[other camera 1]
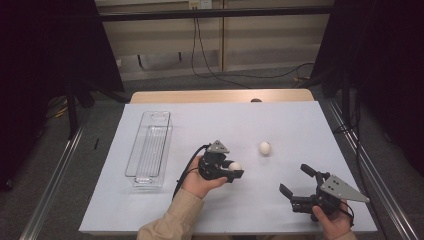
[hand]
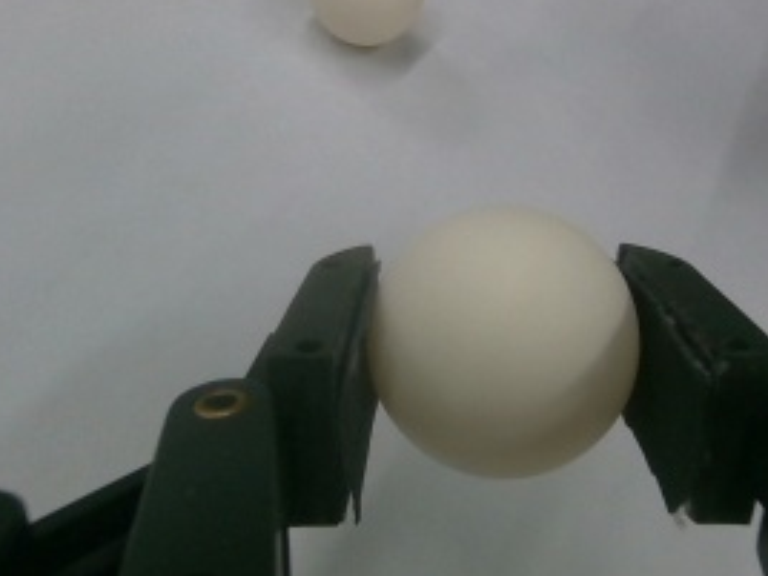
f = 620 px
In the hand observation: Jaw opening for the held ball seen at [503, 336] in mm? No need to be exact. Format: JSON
{"result_mm": 33}
